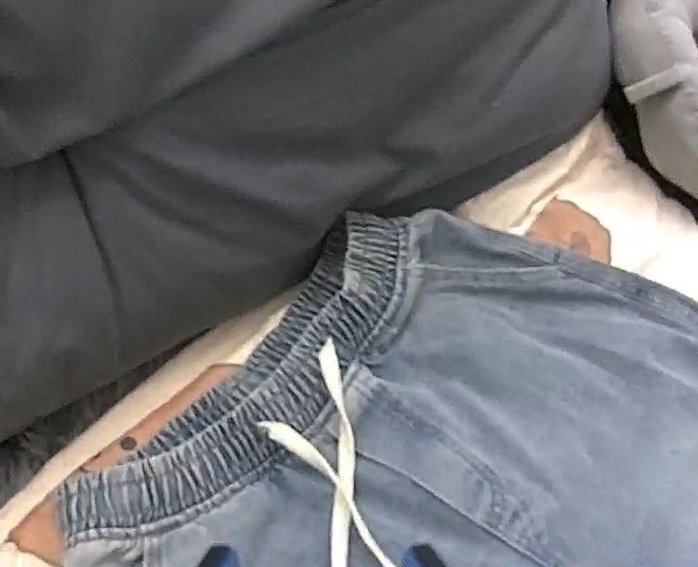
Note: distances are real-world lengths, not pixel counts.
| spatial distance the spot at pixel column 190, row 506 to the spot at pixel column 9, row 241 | 18.1 cm |
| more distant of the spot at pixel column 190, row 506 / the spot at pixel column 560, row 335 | The spot at pixel column 560, row 335 |
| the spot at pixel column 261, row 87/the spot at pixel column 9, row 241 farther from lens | The spot at pixel column 261, row 87 |
